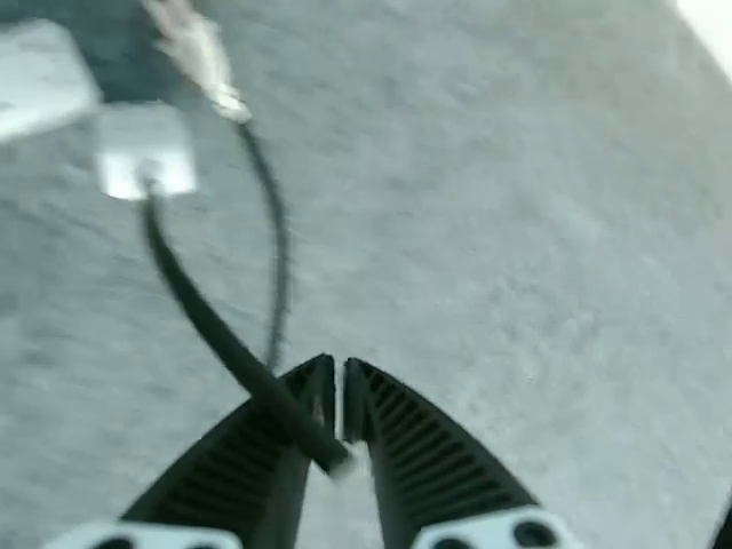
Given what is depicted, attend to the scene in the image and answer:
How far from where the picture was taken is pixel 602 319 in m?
0.329

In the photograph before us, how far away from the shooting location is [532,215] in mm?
304

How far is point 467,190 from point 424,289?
0.060 meters

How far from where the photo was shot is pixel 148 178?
0.227 meters

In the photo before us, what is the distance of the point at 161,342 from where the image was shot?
23.5 cm

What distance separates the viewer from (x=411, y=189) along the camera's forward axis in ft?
0.900

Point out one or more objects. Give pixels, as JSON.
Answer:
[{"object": "thick black cable", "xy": [216, 327]}, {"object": "white socket", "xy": [144, 160]}]

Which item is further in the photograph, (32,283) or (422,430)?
(32,283)

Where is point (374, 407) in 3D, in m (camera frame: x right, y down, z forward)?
(-0.001, 0.028, 0.109)

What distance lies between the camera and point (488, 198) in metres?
0.292

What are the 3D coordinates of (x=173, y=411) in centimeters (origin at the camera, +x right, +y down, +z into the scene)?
(-9.5, 6.3, 23.9)

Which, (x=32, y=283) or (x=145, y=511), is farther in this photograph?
(x=32, y=283)

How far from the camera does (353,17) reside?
256mm

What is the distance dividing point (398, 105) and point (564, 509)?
0.268 metres

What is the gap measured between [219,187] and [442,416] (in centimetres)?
17.5

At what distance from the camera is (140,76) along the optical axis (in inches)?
8.80

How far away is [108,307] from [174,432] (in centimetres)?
6.5
